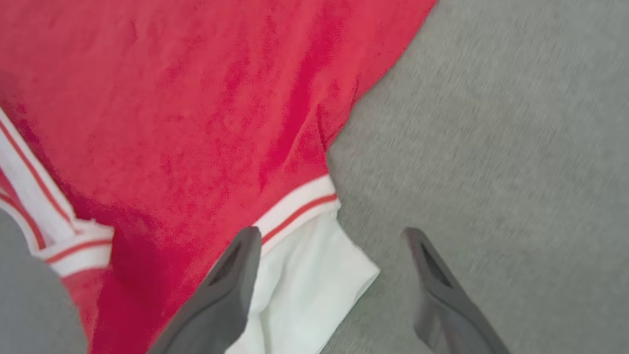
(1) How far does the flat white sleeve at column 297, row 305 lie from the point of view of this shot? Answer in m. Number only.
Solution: 0.190
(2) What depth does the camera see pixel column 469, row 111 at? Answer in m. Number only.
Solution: 0.204
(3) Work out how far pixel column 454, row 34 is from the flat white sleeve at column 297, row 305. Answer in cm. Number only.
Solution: 18.6
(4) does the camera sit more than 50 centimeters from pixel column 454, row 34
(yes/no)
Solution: No.
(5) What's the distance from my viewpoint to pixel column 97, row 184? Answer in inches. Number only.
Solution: 8.7
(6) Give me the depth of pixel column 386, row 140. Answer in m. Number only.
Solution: 0.206
